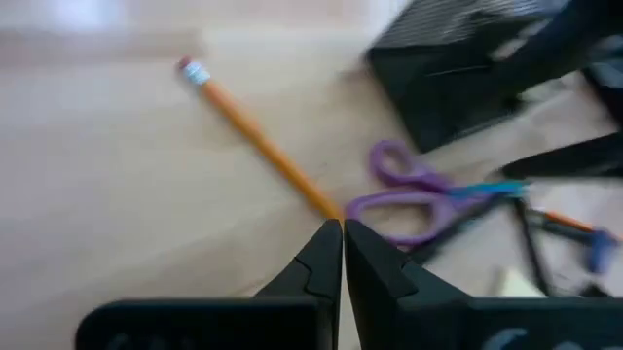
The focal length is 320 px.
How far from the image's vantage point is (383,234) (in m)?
0.22

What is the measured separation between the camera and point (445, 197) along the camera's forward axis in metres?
0.26

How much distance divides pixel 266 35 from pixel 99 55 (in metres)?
0.11

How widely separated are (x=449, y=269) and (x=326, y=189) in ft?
0.39

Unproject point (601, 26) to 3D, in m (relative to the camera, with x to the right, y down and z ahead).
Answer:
(0.130, -0.069, 0.142)

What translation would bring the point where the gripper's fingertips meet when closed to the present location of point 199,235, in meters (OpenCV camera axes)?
(-0.071, 0.011, 0.058)

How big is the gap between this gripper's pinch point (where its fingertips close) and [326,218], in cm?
9.7

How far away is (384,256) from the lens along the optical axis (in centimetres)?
7.6

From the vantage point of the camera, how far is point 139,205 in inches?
6.27

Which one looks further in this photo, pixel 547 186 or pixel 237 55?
pixel 547 186

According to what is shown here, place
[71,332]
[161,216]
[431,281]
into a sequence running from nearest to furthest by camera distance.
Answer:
[431,281]
[71,332]
[161,216]

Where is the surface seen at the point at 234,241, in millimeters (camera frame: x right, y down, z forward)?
(-44, 35, 175)

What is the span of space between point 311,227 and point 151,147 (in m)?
0.10

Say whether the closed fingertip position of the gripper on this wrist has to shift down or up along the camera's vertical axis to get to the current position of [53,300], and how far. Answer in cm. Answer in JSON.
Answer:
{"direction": "down", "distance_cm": 3.2}

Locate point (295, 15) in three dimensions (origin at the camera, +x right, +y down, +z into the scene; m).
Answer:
(-0.016, -0.137, 0.263)

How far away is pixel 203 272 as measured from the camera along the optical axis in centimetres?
16.2

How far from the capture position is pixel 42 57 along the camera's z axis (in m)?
0.16

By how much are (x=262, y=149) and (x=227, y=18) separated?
0.10 meters

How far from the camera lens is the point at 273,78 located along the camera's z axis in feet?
0.75

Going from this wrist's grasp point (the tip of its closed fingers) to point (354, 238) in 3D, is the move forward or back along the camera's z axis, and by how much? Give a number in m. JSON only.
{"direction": "back", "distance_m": 0.021}

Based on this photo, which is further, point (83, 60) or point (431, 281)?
point (83, 60)

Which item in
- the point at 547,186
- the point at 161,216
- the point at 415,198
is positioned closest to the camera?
the point at 161,216

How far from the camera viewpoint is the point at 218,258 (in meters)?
0.17

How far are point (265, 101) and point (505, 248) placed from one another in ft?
0.81

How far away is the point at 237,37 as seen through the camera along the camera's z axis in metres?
0.23

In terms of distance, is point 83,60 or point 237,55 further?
point 237,55

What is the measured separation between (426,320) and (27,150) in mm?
183
